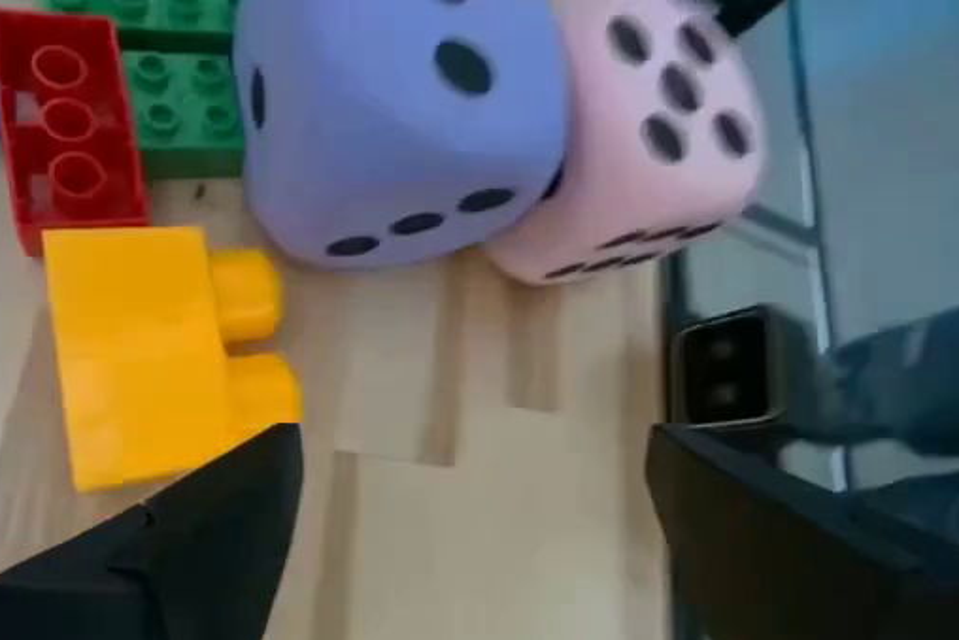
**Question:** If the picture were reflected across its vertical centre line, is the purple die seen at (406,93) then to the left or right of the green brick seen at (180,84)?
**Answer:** left

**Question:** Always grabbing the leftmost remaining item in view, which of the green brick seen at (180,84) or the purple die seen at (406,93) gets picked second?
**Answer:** the purple die

